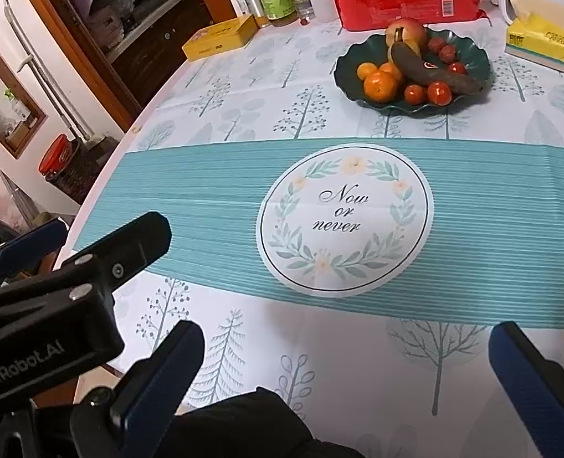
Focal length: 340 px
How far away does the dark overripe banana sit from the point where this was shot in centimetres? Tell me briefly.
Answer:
Roughly 37.8 centimetres from the viewpoint.
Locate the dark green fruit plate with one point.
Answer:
(478,62)
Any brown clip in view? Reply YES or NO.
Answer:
NO.
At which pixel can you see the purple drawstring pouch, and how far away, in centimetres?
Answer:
I can't see the purple drawstring pouch here.
